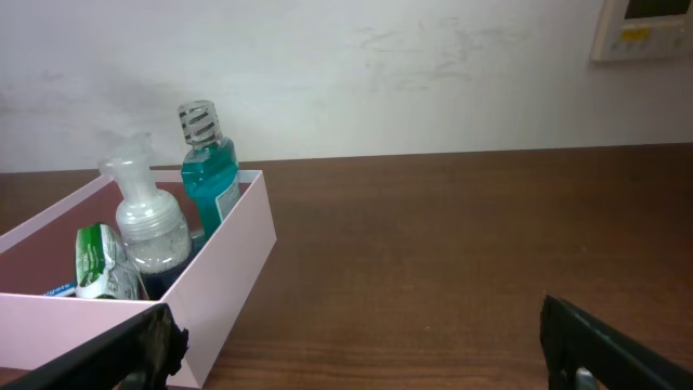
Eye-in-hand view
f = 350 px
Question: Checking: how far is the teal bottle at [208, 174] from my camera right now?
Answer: 31.2 centimeters

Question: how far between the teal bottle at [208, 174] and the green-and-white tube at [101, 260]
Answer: 12.1 centimeters

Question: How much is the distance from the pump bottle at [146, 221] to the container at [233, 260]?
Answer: 8.8 centimeters

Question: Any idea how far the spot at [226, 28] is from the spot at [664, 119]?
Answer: 71.4 centimeters

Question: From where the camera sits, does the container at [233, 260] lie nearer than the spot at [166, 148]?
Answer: Yes

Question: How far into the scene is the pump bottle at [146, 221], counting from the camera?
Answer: 24.3 centimeters

